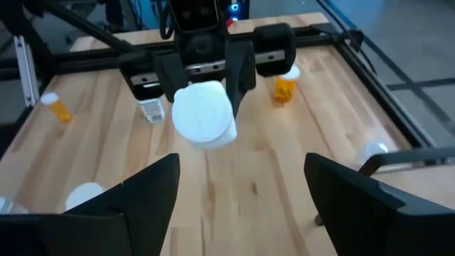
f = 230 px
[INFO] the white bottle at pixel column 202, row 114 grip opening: 3.8 centimetres
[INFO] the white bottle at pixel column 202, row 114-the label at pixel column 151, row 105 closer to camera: the white bottle
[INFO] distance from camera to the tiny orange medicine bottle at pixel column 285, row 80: 43.8 centimetres
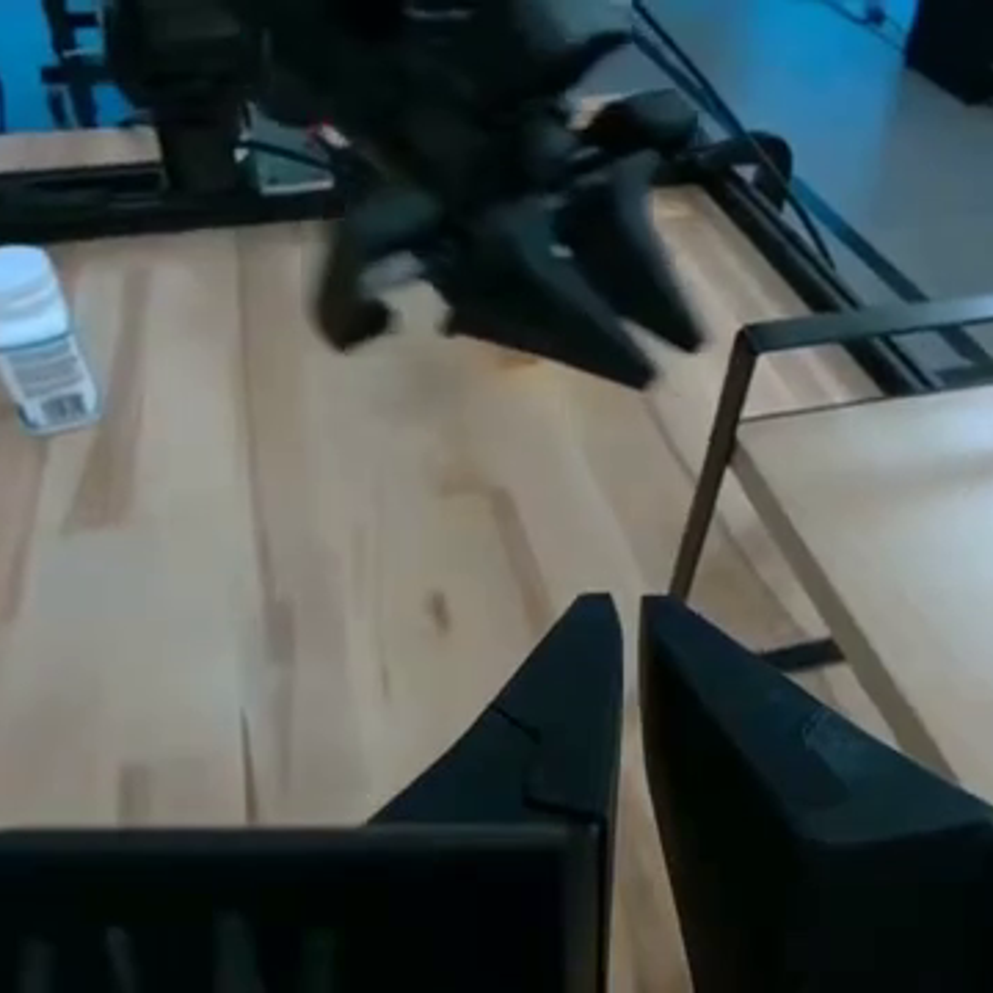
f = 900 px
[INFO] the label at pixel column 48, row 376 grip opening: 3.7 centimetres
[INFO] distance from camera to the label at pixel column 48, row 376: 43.6 centimetres
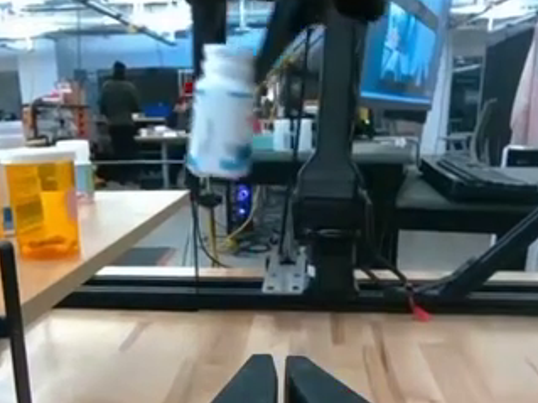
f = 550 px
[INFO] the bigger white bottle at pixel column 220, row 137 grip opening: 3.9 centimetres
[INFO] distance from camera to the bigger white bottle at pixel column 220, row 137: 36.4 centimetres
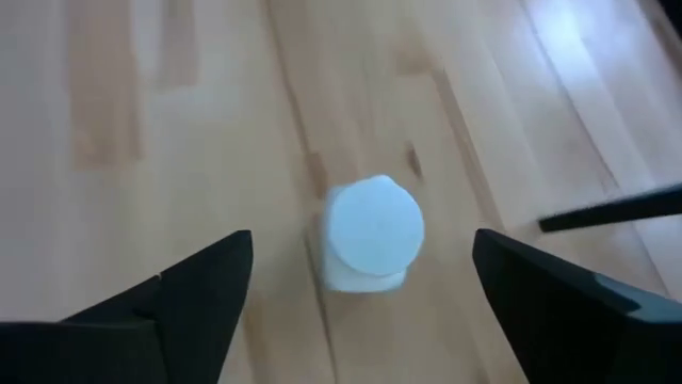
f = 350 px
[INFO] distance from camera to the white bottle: 13.3 centimetres
